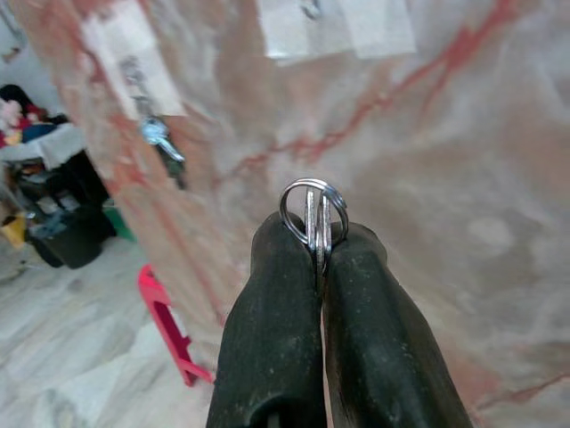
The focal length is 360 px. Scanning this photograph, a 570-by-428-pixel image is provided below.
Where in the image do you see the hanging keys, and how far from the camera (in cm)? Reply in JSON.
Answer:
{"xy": [166, 145], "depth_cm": 36.0}

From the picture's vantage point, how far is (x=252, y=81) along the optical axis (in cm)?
26.4

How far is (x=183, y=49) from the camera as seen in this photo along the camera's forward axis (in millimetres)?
289

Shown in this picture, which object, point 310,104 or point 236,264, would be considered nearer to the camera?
point 310,104

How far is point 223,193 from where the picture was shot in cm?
35.8

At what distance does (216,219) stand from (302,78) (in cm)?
19.9

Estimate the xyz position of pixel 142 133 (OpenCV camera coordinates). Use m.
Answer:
(-0.159, -0.090, 0.390)

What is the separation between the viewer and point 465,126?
19.4 centimetres

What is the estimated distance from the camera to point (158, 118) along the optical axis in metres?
0.36

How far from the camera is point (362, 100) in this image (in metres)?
0.22

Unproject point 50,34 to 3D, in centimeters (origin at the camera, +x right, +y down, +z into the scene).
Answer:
(-27.0, -20.6, 40.1)

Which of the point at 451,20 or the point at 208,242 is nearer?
the point at 451,20

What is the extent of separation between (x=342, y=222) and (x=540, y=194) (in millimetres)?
166

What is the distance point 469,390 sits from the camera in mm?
298

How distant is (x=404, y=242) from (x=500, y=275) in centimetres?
6.4

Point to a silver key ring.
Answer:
[312,213]

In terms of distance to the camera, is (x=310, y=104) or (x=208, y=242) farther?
(x=208, y=242)

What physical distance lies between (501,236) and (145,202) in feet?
1.34

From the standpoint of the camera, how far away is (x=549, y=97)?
0.17m
